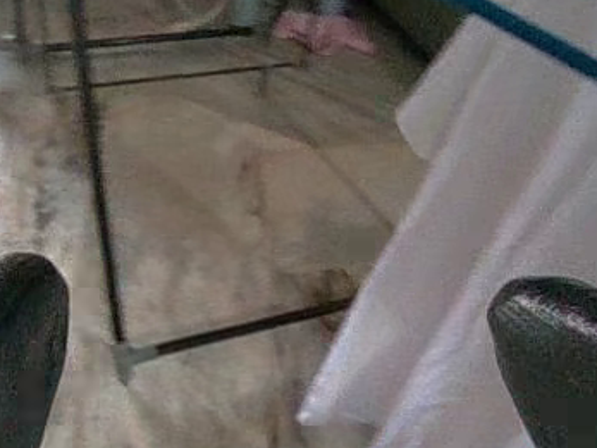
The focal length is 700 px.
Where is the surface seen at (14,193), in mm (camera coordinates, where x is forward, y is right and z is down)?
(1116, -462, -48)

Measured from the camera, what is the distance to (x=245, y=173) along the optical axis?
126.8 cm

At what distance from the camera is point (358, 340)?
84.1cm

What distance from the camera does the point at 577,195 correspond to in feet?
1.799

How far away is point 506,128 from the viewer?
621 millimetres

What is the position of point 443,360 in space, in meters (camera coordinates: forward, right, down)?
(0.725, 0.149, 0.142)

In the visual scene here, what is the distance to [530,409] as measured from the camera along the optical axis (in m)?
0.098

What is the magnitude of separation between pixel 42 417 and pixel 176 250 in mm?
1024

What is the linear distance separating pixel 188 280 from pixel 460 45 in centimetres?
55.5

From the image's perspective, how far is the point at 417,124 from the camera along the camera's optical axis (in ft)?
2.466

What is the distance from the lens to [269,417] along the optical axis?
925 mm

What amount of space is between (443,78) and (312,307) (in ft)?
1.511

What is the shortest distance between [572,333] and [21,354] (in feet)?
0.217

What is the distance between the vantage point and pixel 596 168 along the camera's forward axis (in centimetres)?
52.6

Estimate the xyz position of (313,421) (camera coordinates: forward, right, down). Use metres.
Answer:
(0.934, 0.022, 0.267)

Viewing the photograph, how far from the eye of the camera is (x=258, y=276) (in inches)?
43.39
